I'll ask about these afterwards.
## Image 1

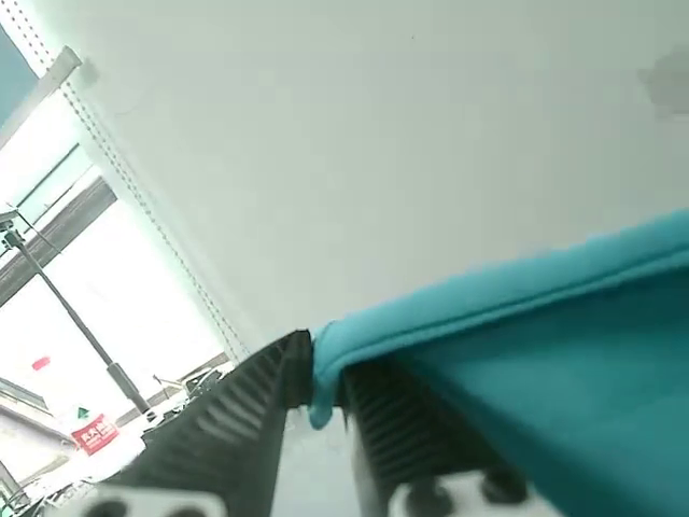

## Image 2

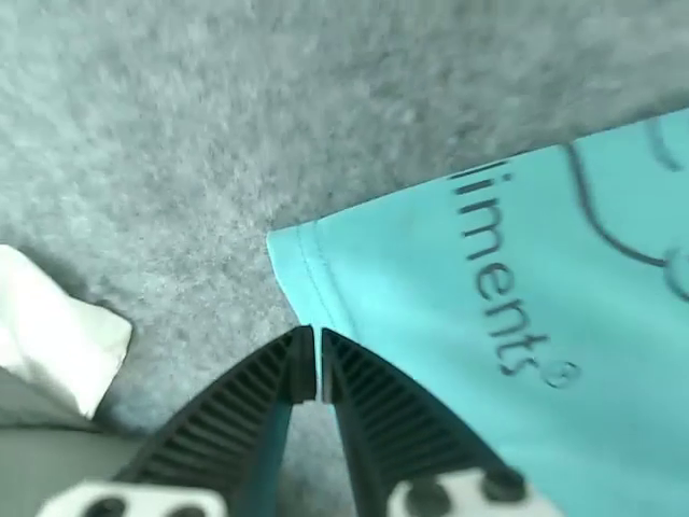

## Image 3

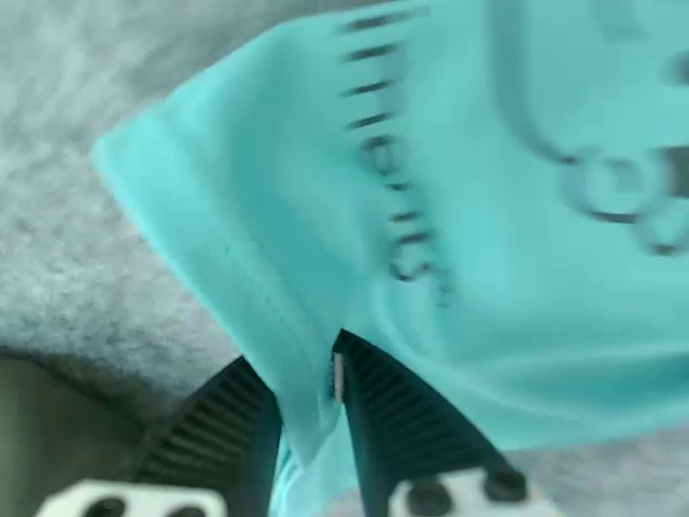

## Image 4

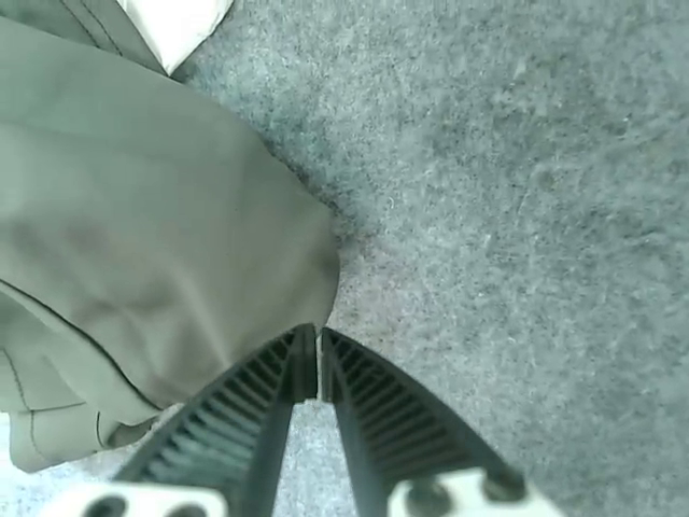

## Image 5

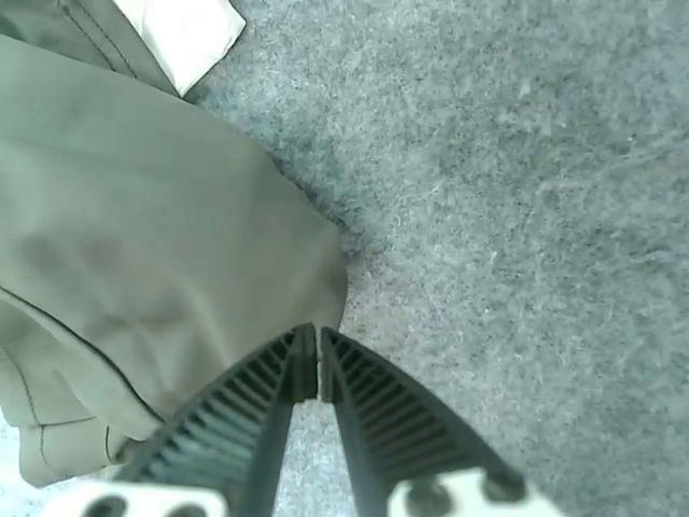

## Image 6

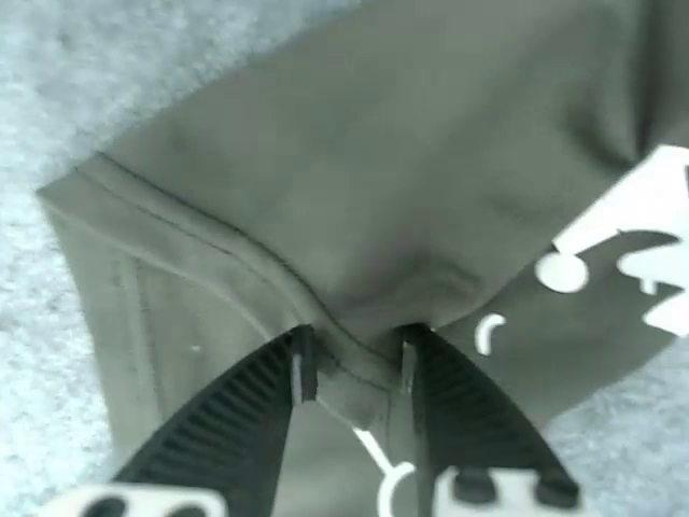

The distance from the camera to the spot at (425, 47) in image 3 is eleven centimetres.
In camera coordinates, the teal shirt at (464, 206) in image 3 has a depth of thirteen centimetres.
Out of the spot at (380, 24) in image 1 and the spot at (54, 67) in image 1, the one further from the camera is the spot at (54, 67) in image 1.
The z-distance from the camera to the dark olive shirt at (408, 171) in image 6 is twelve centimetres.
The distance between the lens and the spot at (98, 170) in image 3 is twelve centimetres.
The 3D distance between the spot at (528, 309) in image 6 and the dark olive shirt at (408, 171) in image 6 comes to five centimetres.
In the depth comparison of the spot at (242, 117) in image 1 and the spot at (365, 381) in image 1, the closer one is the spot at (365, 381) in image 1.
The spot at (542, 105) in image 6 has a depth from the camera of eleven centimetres.
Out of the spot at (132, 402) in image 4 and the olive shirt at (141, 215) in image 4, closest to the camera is the olive shirt at (141, 215) in image 4.
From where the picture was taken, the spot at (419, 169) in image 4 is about nineteen centimetres away.
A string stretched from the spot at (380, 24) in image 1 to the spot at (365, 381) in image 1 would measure forty-one centimetres.
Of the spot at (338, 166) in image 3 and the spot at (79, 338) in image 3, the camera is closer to the spot at (338, 166) in image 3.
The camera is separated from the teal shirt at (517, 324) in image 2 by sixteen centimetres.
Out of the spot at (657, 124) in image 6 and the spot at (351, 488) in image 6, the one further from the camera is the spot at (351, 488) in image 6.
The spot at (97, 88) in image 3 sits twelve centimetres from the camera.
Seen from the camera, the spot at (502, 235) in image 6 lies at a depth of thirteen centimetres.
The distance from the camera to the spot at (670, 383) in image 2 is sixteen centimetres.
